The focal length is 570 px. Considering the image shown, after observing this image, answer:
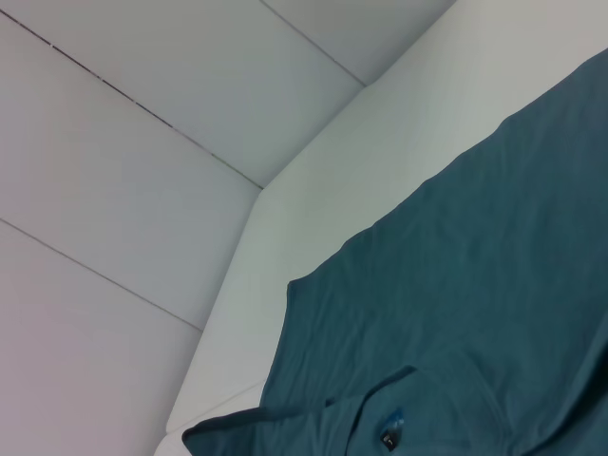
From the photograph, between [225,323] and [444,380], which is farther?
[225,323]

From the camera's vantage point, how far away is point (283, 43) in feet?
3.442

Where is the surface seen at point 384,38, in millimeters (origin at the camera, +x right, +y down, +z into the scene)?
(131, -339, 1018)

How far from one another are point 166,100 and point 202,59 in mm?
135

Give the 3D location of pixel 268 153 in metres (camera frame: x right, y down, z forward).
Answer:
(-0.090, -0.169, 1.251)

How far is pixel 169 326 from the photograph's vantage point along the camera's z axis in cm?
107.6

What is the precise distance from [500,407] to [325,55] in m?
0.818

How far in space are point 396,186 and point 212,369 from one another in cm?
43.8

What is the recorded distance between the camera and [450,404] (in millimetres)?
409

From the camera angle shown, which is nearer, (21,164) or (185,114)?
(21,164)

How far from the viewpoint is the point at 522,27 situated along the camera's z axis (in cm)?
66.3

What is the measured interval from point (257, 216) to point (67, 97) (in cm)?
44.0

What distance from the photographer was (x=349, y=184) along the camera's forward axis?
2.847ft

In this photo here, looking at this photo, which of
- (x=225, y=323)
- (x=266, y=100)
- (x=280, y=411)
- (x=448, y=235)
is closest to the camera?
(x=448, y=235)

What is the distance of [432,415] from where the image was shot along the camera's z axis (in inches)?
16.45

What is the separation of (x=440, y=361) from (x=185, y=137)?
929mm

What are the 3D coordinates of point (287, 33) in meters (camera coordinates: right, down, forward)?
(-0.040, -0.353, 1.034)

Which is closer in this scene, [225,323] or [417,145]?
[417,145]

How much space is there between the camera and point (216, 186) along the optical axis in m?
1.250

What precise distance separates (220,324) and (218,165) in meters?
0.401

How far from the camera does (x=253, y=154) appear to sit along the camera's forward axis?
125.9 cm

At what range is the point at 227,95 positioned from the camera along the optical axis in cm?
115.0

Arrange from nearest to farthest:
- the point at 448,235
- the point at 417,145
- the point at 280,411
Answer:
the point at 448,235 < the point at 280,411 < the point at 417,145
